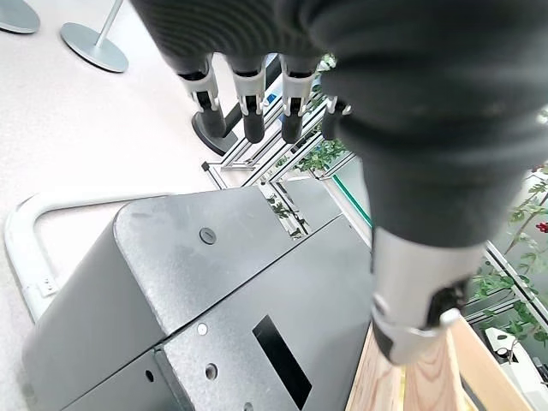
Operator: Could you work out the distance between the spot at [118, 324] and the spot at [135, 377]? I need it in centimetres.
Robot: Roughly 4.8 cm
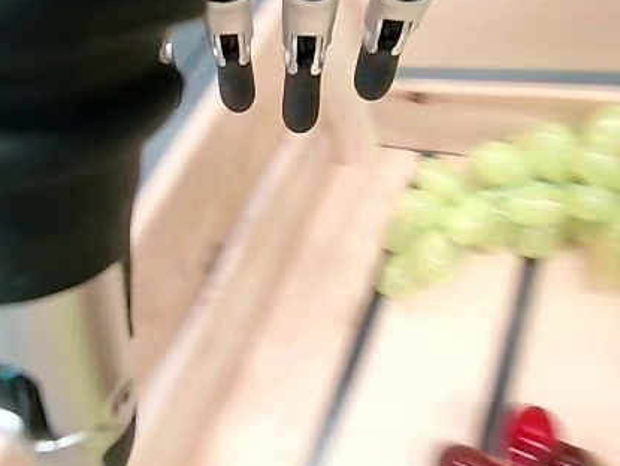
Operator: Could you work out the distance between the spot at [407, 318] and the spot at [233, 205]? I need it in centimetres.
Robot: Roughly 10.8 cm
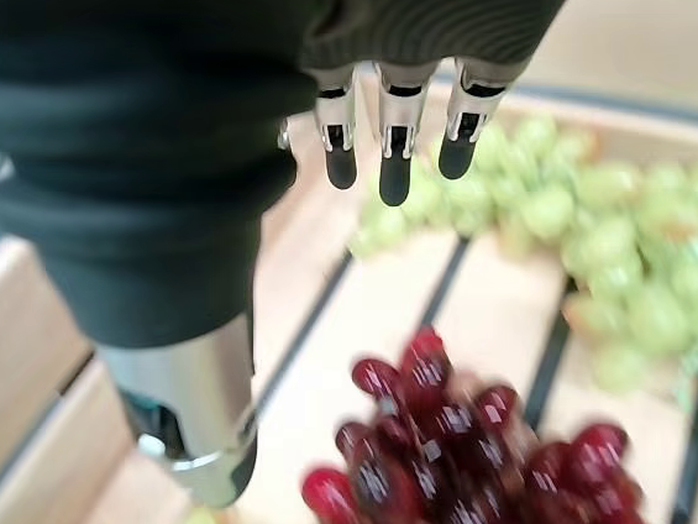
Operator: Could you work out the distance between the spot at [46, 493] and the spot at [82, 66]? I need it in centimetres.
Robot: Roughly 23.3 cm
